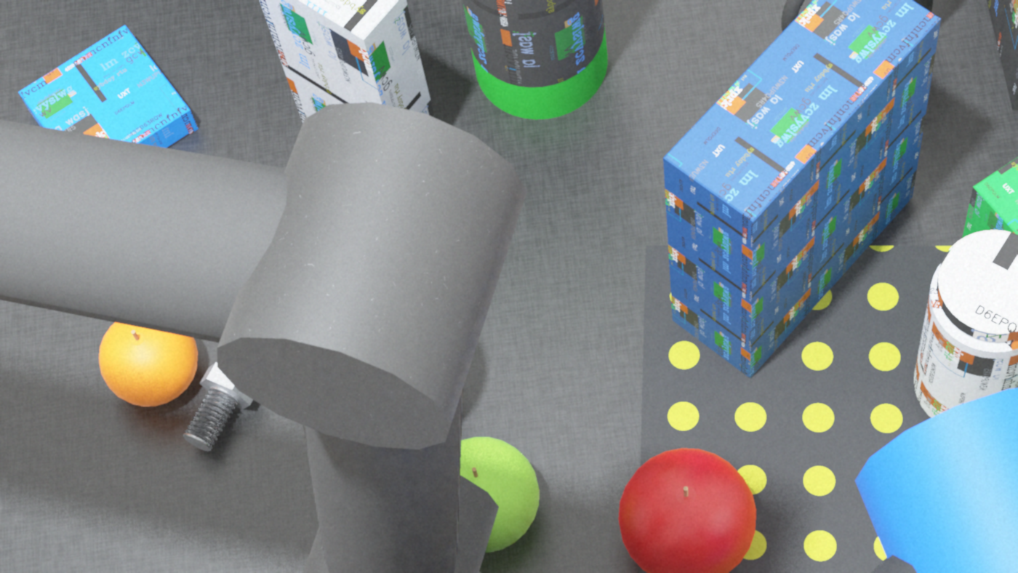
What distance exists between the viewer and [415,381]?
0.701m

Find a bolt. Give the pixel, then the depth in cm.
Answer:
(214, 409), 129.8 cm

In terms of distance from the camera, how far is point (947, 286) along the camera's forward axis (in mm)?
1153

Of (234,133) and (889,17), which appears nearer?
(889,17)

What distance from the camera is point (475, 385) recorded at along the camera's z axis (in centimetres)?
131.3

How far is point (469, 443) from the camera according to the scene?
4.063 ft

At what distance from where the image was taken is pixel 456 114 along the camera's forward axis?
1400 mm

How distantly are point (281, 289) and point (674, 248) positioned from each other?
54.4 centimetres

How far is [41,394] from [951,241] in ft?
1.890

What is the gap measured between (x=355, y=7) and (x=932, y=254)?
1.277 ft

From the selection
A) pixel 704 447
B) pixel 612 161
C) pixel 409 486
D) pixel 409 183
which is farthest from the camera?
pixel 612 161

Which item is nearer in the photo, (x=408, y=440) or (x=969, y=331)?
(x=408, y=440)

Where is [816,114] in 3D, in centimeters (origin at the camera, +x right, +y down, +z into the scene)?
(16.4, -9.2, 113.8)

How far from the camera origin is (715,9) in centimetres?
141.7

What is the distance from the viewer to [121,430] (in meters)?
1.322

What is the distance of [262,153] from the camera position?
1400 millimetres

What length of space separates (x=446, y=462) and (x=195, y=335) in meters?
0.151

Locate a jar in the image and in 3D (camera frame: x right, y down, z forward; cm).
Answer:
(970, 323), at (24.7, 2.0, 114.3)

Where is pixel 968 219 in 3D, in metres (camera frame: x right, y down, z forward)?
(0.271, -0.040, 1.260)
